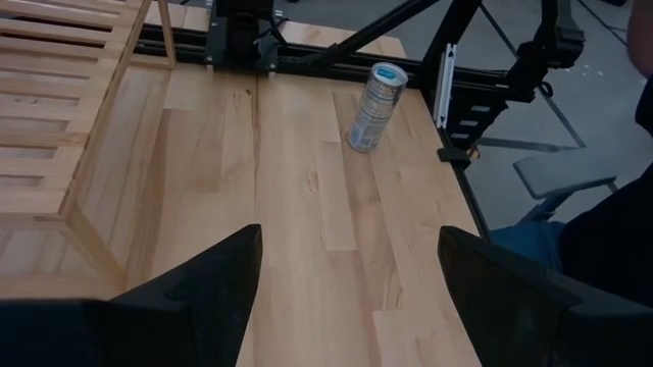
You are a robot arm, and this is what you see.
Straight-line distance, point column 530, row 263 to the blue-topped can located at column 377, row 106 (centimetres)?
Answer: Approximately 41.3cm
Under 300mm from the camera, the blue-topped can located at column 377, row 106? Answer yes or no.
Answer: No
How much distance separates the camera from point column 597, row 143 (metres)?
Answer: Approximately 2.351m
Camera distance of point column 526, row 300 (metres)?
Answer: Approximately 0.068m
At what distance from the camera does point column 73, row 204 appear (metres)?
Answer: Approximately 0.230m
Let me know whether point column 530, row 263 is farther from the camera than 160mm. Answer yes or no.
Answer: No
